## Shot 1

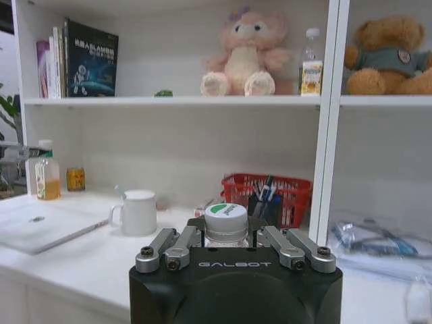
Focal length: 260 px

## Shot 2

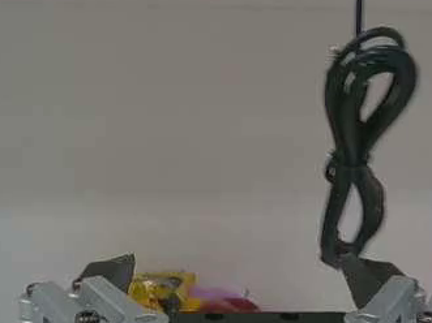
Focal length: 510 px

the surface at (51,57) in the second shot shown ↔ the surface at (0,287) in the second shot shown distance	23.1 cm
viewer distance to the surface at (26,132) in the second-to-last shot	91.8 cm
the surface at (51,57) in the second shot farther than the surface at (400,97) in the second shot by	24.4 cm
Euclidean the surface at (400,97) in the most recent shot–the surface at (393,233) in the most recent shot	34.5 cm
